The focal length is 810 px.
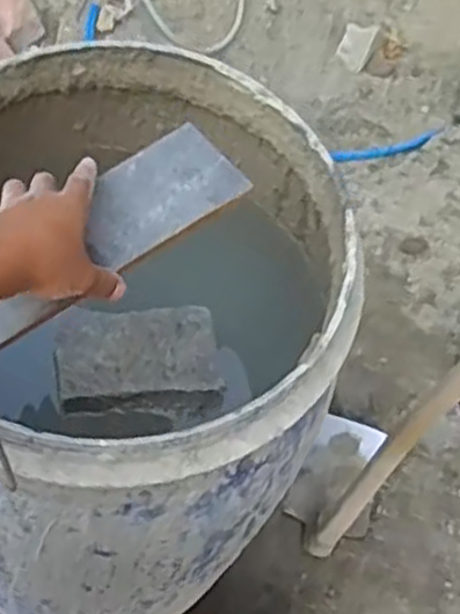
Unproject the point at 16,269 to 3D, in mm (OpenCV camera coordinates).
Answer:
(-134, -23, 498)

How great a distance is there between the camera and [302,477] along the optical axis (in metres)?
1.634

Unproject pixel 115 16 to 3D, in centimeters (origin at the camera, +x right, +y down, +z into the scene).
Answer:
(-27.2, -67.1, 192.4)

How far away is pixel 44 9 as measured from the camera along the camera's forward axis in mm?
1877

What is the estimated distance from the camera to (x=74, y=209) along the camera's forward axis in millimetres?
587

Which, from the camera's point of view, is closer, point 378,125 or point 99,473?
point 99,473

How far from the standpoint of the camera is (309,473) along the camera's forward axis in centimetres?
163.5

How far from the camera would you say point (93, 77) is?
801mm

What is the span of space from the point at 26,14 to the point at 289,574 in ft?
4.382

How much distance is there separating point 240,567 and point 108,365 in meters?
0.908

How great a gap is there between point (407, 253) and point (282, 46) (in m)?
0.657

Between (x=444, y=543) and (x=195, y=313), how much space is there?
101.0cm

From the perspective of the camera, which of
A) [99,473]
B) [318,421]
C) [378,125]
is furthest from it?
[378,125]

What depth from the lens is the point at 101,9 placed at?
1917mm

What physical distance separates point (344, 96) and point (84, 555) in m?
1.735

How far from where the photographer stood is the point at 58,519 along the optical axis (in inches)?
25.87

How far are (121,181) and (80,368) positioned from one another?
0.192 metres

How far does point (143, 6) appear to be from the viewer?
6.396 ft

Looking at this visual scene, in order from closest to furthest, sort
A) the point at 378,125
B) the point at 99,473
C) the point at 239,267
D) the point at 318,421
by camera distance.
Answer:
the point at 99,473
the point at 318,421
the point at 239,267
the point at 378,125

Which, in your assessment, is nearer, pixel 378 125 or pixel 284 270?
pixel 284 270

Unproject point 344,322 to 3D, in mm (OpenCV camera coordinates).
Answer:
(91, 14, 678)

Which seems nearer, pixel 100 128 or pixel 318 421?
pixel 318 421

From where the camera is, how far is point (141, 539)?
2.294ft
